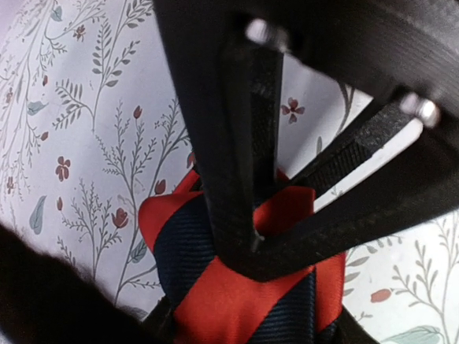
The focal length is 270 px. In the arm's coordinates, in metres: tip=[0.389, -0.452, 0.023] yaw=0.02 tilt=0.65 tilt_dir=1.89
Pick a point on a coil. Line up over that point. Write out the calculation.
Coil: at (236, 302)
Where the gripper would land: (250, 292)
Gap right in the image ≈ 0.003 m
Gap up in the image ≈ 0.008 m (measured parallel to the ground, though from here the point appears below the landing spot)
Image right, in the arm's axes = (cos(yaw), sin(yaw)) = (cos(0.02), sin(0.02)) = (1.000, 0.020)
Image up, in the arm's axes = (-sin(yaw), cos(yaw)) = (-0.020, 1.000)
Move = gap right × image right + gap up × image up = 0.003 × (1.000, 0.020) + 0.008 × (-0.020, 1.000) = (0.003, 0.008) m
Target = tip + move = (0.389, -0.452) + (0.003, 0.008) = (0.392, -0.444) m
Distance to move = √(0.003² + 0.008²) = 0.009 m
Lined up already (within 0.02 m)? 0.009 < 0.02, so yes
